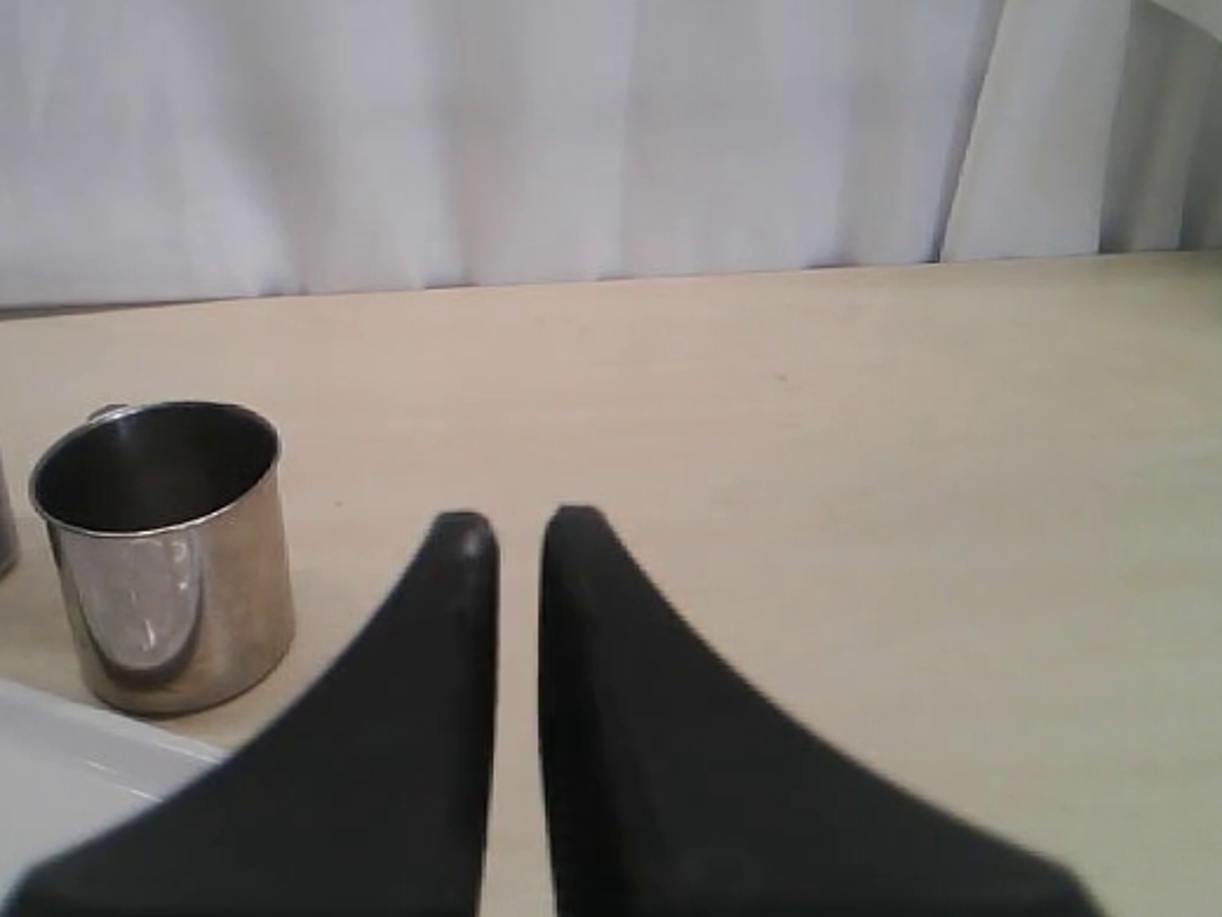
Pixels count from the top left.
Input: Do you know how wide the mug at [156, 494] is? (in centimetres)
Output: Looks like 7.5 cm.
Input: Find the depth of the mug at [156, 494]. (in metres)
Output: Close to 0.441 m.
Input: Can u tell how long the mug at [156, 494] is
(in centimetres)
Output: I make the mug at [156, 494] about 11.0 cm.
